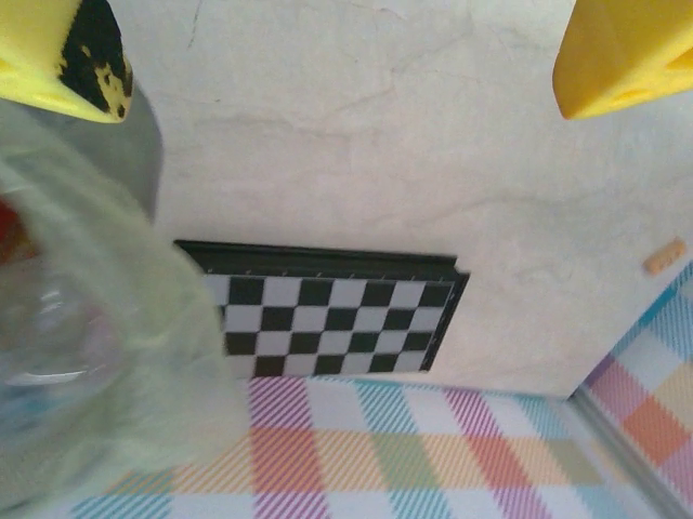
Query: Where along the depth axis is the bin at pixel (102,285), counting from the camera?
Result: around 15.9 cm
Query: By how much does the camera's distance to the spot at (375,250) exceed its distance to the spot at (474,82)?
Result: around 8.8 cm
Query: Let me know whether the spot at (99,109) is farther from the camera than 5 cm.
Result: yes
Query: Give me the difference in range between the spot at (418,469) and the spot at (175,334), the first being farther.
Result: around 41.1 cm
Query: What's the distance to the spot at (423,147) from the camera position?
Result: around 47.7 cm
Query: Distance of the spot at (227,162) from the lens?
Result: around 43.4 cm
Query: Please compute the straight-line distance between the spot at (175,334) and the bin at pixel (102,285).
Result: around 3.7 cm
